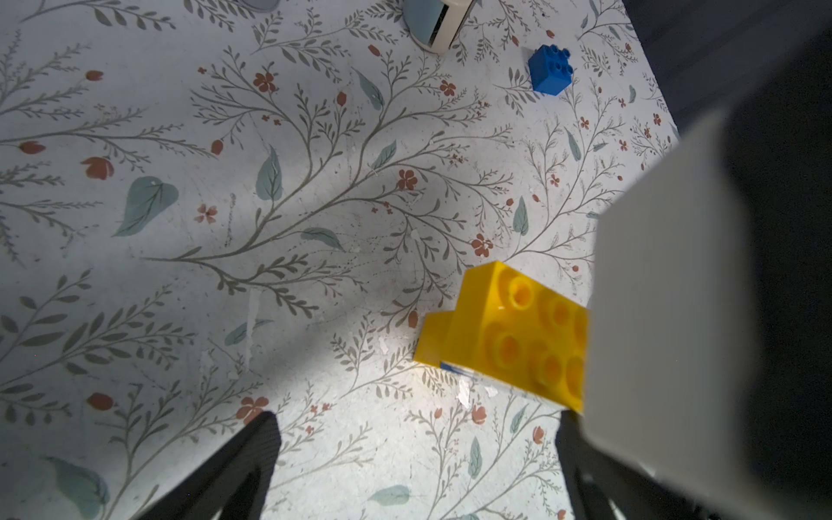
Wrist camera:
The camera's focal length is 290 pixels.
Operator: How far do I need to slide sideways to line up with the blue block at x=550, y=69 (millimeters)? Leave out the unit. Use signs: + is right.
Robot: 126
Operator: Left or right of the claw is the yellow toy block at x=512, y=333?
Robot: right
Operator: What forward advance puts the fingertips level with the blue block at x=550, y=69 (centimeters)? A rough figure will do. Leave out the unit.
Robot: 26
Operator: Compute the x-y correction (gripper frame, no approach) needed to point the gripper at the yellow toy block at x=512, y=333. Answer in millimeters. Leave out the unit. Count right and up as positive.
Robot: [28, 31]
